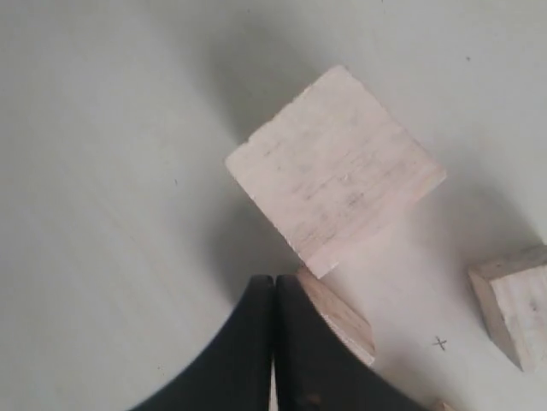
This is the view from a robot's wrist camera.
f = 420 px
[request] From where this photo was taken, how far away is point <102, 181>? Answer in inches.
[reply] 12.9
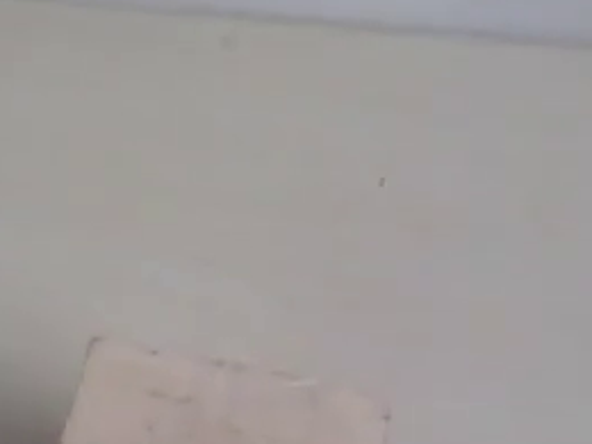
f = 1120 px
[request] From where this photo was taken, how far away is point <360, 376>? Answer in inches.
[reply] 14.9
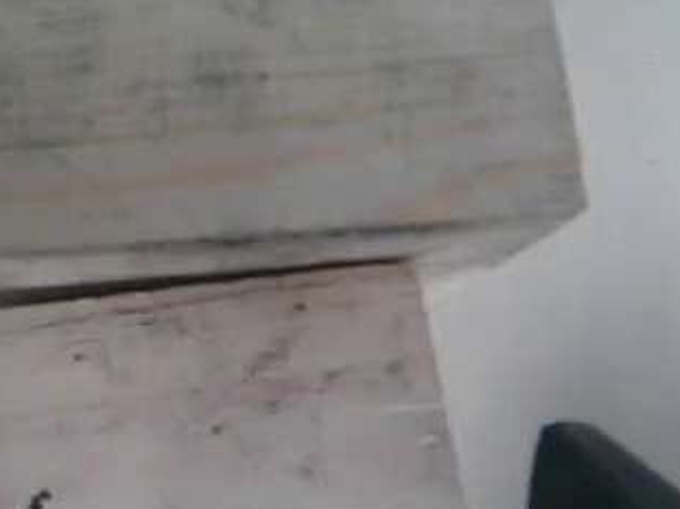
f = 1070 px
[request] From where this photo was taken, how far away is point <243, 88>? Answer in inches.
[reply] 4.8
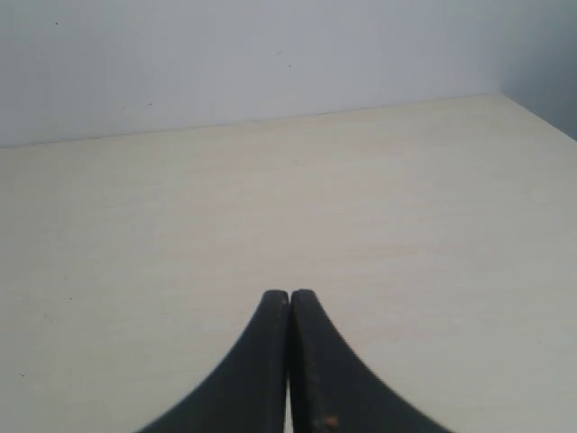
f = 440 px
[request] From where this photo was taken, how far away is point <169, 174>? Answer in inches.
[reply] 22.1
